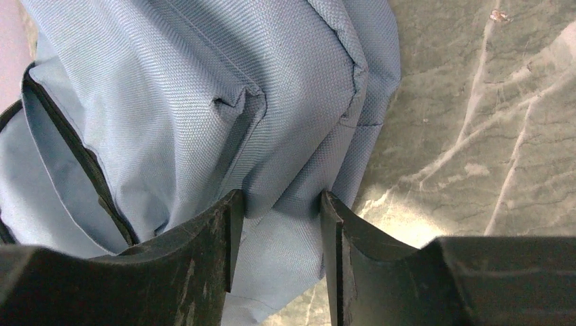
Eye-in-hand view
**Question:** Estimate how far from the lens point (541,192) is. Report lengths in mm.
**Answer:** 114 millimetres.

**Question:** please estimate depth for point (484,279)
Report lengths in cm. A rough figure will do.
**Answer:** Point (484,279) sits about 3 centimetres away.

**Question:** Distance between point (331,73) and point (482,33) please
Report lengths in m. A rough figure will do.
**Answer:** Somewhere around 0.06 metres.

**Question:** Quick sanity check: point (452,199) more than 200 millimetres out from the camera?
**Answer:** No

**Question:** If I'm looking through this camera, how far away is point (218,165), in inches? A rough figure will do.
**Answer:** 5 inches or so.

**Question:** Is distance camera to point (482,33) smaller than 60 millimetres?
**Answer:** No

